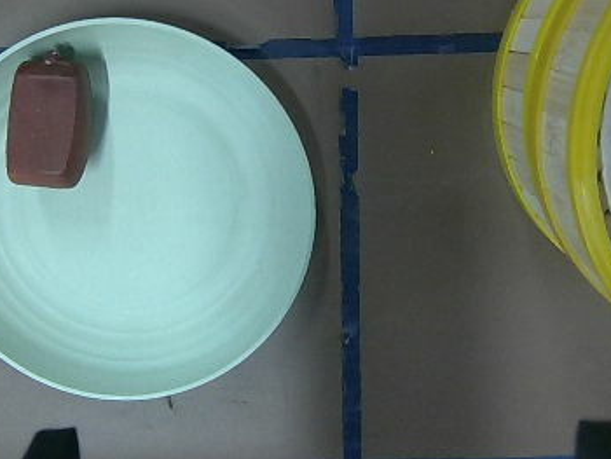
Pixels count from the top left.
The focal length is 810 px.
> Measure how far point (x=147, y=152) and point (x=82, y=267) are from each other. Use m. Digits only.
0.075
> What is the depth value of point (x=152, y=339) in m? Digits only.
0.454
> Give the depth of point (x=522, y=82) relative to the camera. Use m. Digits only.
0.383
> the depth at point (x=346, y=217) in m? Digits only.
0.449
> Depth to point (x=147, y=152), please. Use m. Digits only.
0.432
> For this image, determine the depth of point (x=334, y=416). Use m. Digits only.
0.478
